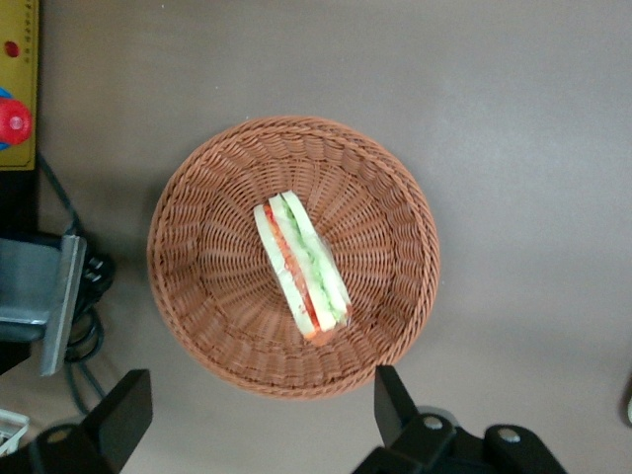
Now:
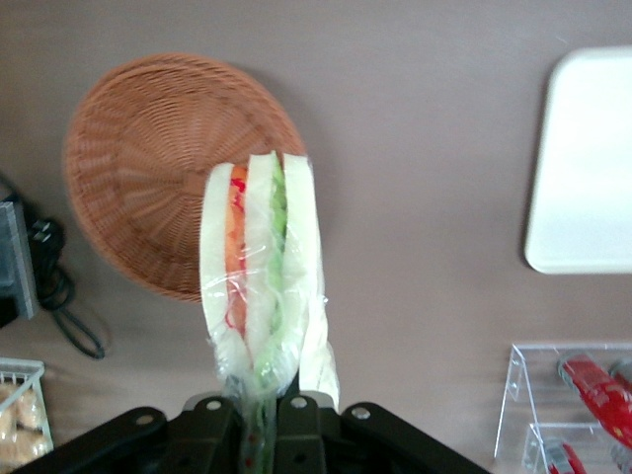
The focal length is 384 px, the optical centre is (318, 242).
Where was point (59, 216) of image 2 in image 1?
[114, 255]
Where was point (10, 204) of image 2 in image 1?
[77, 238]
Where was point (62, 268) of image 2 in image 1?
[97, 313]
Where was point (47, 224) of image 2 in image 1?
[101, 262]
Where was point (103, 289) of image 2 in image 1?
[137, 347]
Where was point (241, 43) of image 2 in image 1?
[387, 125]
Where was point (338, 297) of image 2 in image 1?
hidden
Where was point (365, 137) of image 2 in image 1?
[490, 250]
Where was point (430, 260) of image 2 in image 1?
[522, 394]
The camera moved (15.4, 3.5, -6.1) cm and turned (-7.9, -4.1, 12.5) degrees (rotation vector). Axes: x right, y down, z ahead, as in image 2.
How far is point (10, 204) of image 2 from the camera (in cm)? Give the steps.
Match in image 1: (77, 238)
Lens distortion: small
With the camera's turn undone = (77, 238) rotated by (7.9, 4.1, -12.5) degrees = (112, 234)
Parallax in x = 112 − 10 = 102 px
Pixels from centre = 112 − 318 = -206 px
Depth = (focal length × move right − pixels from centre × move ahead) / parallax = (384 × 15.4 − (-206) × (-6.1)) / 102 = (5913.6 − 1256.6) / 102 = 4657 / 102 = 45.7 cm
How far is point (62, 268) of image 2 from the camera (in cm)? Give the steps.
Match in image 1: (97, 313)
Lens distortion: small
With the camera's turn undone = (97, 313) rotated by (7.9, 4.1, -12.5) degrees = (150, 298)
Parallax in x = 150 − 62 = 88 px
Pixels from centre = 150 − 318 = -168 px
Depth = (focal length × move right − pixels from centre × move ahead) / parallax = (384 × 15.4 − (-168) × (-6.1)) / 88 = (5913.6 − 1024.8) / 88 = 4888.8 / 88 = 55.6 cm
